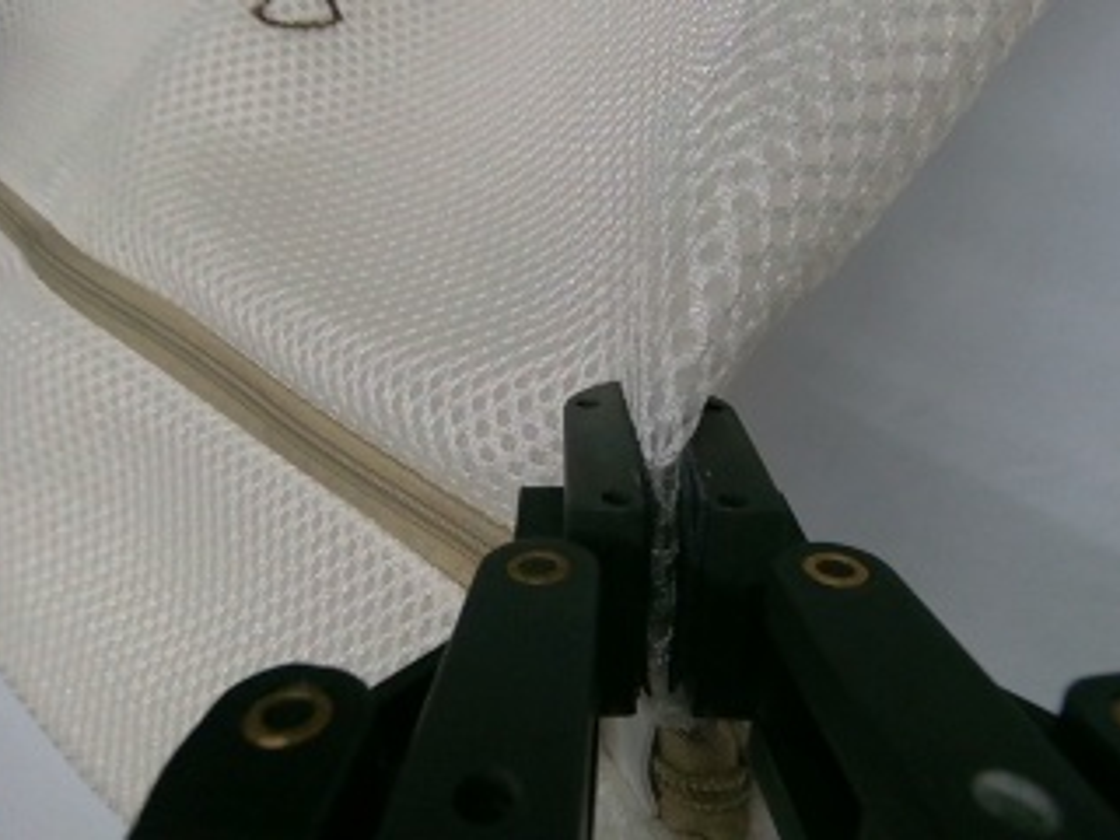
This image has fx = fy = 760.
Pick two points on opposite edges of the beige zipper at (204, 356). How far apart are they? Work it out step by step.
Actual size ≈ 1.4 cm
Endpoints: (185, 385), (219, 336)
Size in the image = √((219 − 185)² + (385 − 336)²) = 60 px
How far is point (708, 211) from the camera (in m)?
0.102
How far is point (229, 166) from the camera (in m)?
0.194
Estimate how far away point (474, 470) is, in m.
0.131
